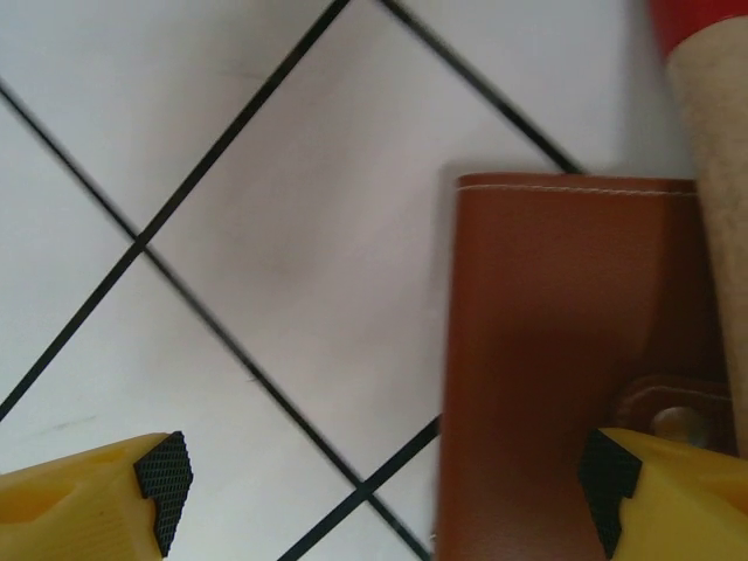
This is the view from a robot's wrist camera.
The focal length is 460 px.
Query: Would the tan card at (715, 164) have to move leftward in the picture to reach its centre?
(A) no
(B) yes
Result: B
Query: Poking the red credit card at (701, 21) so it moves away from the image's vertical centre line: left or right side?
(A) left
(B) right
Result: A
